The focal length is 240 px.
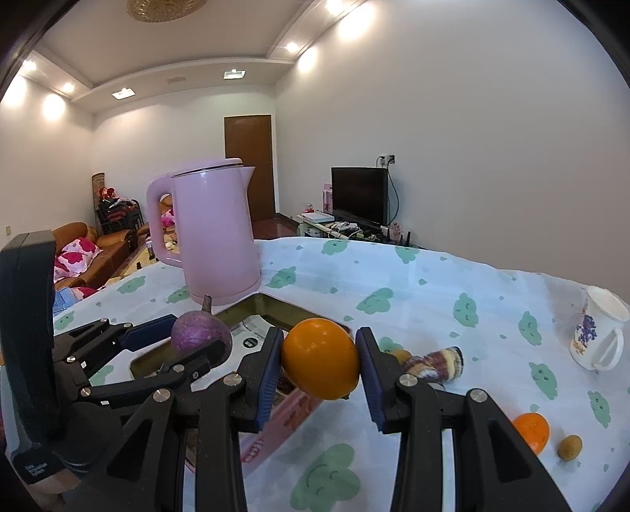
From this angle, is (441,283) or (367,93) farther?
(367,93)

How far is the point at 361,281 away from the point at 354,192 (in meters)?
1.745

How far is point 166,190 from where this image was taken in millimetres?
328

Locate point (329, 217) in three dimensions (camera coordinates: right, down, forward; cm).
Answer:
(11.0, -51.8, 230.0)

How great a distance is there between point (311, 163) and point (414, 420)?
3149 mm

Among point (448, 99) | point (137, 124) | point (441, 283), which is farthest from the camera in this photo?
point (137, 124)

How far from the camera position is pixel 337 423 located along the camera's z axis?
0.607 ft

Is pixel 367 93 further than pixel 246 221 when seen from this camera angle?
Yes

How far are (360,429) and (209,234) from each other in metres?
0.323

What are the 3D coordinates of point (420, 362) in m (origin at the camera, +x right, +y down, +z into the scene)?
(0.096, 0.086, 0.202)

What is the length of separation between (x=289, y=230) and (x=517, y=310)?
3510 mm

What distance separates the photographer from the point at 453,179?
4.075 ft

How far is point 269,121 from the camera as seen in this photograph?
3777mm

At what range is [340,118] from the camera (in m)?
2.096

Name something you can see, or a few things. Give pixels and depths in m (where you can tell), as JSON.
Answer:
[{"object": "white mug", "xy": [599, 331]}, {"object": "purple fruit", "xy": [200, 335], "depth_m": 0.155}, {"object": "small brown fruit", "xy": [570, 448]}, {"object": "tray", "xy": [272, 305], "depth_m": 0.312}]

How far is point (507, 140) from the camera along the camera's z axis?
32.74 inches

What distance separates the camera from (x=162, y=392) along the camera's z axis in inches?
2.51

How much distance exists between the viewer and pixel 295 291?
1.341 ft
